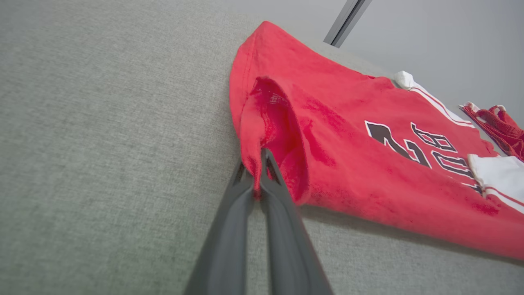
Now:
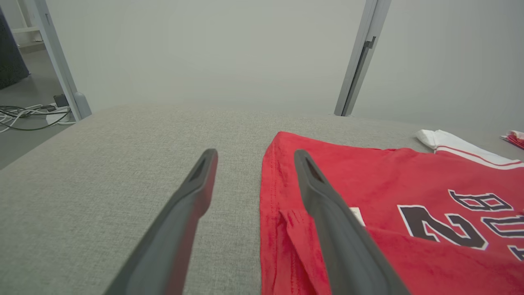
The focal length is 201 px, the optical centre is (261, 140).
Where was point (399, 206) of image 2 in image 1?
[366, 122]
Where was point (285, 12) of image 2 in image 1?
out of view
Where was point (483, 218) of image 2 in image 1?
[433, 152]
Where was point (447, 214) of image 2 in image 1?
[405, 140]
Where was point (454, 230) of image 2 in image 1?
[408, 152]
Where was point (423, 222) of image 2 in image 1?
[385, 139]
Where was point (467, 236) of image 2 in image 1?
[417, 160]
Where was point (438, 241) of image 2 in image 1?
[394, 154]
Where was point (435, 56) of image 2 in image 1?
[434, 15]
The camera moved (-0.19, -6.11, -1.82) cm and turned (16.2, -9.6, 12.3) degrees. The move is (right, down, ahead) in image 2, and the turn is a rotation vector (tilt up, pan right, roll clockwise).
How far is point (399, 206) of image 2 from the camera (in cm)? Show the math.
Match in image 1: (366, 122)
Lens distortion: small
Corrected for the turn = (366, 122) rotated by (-16.2, 9.6, -12.3) degrees = (412, 152)
Shift in y = 152 − 206 = -54 px
Pixels from centre = 152 − 140 = 12 px
Depth = (focal length × move down − pixels from centre × move ahead) ÷ shift = (201 × (-6.11) − 12 × (-1.82)) ÷ (-54) = (-1228.11 − (-21.84)) ÷ (-54) = -1206.27 ÷ (-54) = 22.3 cm
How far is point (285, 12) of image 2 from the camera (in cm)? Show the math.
Match in image 1: out of view, so can't triangulate
Estimated depth ≈ 57.8 cm
